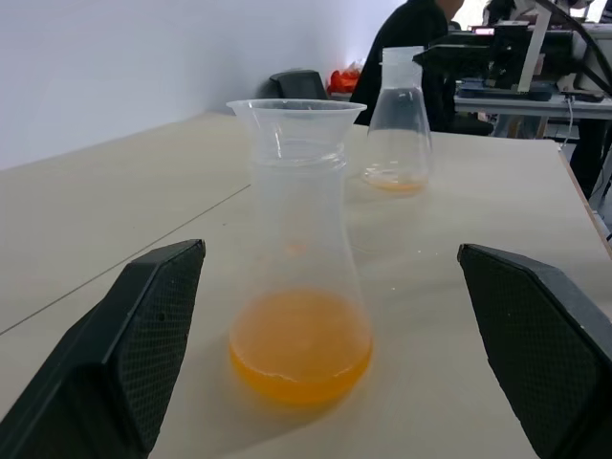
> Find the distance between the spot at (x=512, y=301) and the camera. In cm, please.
Maybe 7.7 centimetres.
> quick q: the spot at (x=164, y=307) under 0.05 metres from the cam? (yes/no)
No
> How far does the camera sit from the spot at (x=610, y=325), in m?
Looks like 0.061 metres.
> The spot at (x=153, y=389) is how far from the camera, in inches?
Approximately 2.7 inches.
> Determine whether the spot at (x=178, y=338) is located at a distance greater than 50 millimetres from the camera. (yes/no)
Yes
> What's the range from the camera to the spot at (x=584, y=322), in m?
Roughly 0.061 metres.
